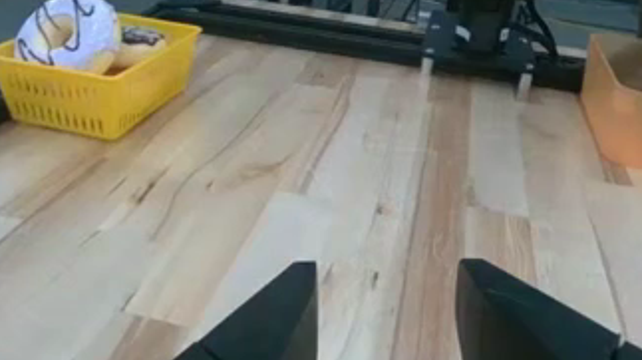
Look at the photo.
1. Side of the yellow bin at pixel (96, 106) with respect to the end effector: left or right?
left
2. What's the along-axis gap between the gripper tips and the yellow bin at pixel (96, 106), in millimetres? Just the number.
369
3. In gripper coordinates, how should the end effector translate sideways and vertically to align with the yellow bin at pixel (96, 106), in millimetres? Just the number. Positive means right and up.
[-190, -59]
